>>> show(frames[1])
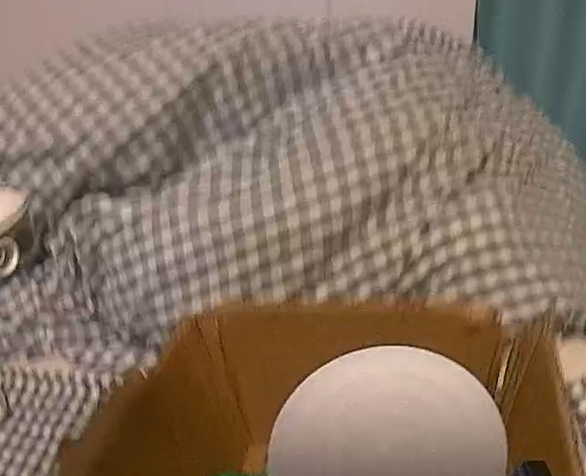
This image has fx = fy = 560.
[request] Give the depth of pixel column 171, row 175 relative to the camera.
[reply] Roughly 55.6 cm from the viewpoint.
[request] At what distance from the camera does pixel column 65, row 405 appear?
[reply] It's 55.5 cm away.
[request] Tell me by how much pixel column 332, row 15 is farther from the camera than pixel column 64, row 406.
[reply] Close to 70.3 cm.
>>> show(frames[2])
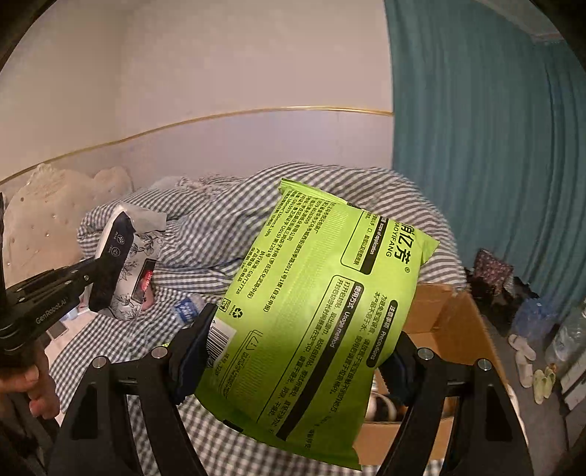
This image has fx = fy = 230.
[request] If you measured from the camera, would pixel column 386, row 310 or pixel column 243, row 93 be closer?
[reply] Pixel column 386, row 310 is in front.
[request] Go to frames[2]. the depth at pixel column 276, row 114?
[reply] The camera is 121.3 cm from pixel column 276, row 114.
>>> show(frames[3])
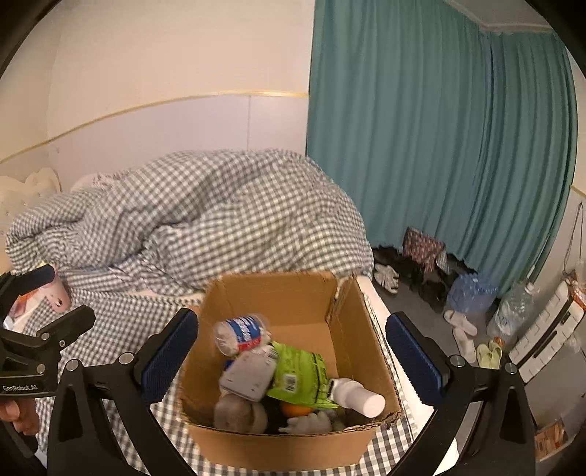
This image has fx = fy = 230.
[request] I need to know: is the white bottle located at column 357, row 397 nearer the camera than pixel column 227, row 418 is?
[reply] Yes
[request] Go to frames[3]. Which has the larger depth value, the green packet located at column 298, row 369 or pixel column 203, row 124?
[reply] I'd go with pixel column 203, row 124.
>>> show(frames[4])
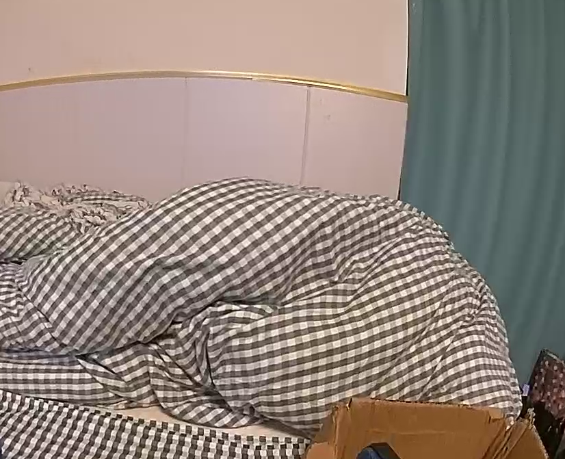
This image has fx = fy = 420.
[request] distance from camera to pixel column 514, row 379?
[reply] 68.2 cm, roughly.
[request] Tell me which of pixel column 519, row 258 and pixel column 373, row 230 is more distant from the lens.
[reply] Pixel column 519, row 258 is further.
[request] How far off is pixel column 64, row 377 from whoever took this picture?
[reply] Maybe 56.8 cm.
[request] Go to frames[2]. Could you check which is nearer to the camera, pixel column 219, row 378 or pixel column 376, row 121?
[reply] Pixel column 219, row 378 is nearer.
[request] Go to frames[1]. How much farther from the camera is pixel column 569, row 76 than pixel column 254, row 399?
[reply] Something like 82.1 cm.
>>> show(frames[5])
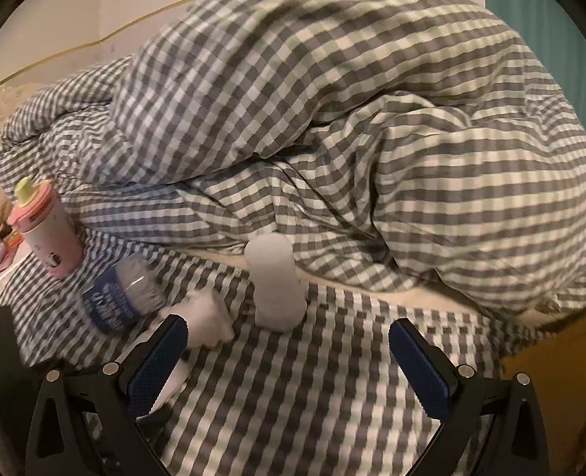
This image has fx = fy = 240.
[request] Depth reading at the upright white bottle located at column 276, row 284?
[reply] Depth: 16.6 cm.
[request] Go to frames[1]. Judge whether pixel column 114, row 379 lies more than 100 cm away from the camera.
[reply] No
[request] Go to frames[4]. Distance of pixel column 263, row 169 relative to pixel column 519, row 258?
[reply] Straight line: 109.9 cm.
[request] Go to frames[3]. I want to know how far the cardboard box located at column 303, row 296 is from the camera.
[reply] Roughly 43.5 cm from the viewpoint.
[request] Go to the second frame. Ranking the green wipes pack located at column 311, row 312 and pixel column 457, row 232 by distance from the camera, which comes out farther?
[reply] My answer is pixel column 457, row 232.
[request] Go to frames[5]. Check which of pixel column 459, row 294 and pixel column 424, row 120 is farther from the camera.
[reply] Pixel column 459, row 294 lies farther out.
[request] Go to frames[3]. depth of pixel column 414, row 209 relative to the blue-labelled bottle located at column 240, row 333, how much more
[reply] About 131.5 cm further away.
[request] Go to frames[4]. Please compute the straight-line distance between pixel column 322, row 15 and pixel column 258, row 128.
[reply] approx 45.6 cm
